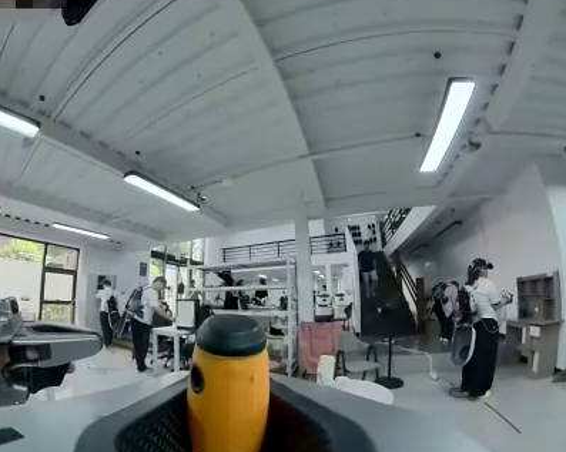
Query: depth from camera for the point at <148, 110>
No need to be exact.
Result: Relative to the camera, the point at <148, 110> sits at a depth of 1.8 metres.
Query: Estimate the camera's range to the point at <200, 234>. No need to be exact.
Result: The point at <200, 234> appears at a camera distance of 4.8 metres.
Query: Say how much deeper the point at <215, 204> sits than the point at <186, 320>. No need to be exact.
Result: Relative to the point at <186, 320>, the point at <215, 204> is further back by 1.1 metres.
